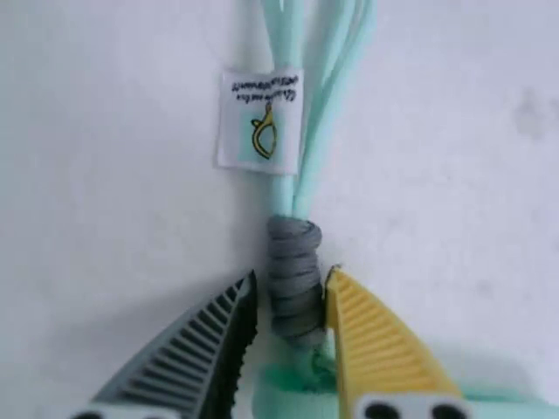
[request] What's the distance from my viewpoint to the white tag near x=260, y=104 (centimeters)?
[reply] approx. 13.1 centimeters
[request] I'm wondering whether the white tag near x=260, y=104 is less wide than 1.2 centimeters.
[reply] no
